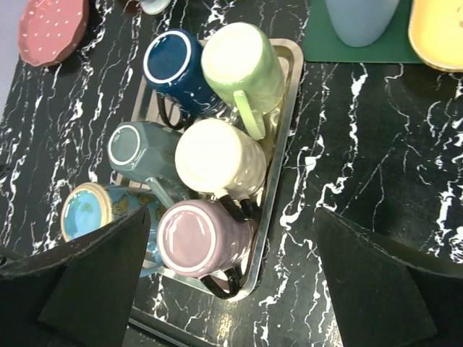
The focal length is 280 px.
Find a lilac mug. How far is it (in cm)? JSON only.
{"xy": [199, 239], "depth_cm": 29.7}
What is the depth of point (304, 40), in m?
0.373
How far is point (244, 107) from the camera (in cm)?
31.8
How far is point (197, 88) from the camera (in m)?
0.363
